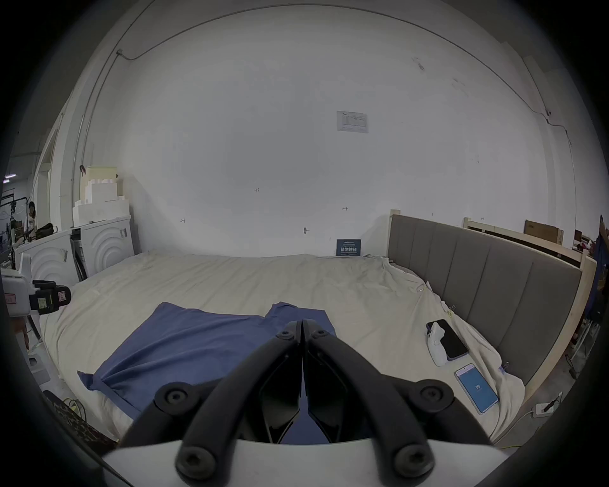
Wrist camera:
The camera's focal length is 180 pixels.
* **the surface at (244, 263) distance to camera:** 1054 millimeters
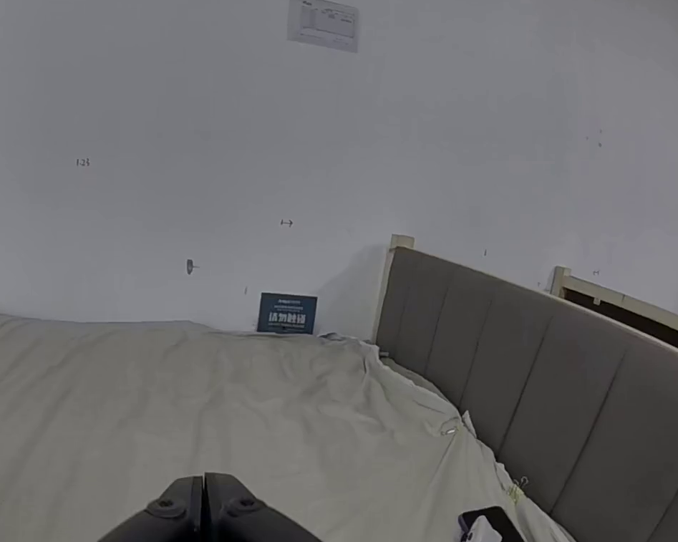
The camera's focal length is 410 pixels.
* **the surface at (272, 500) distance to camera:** 481 millimeters
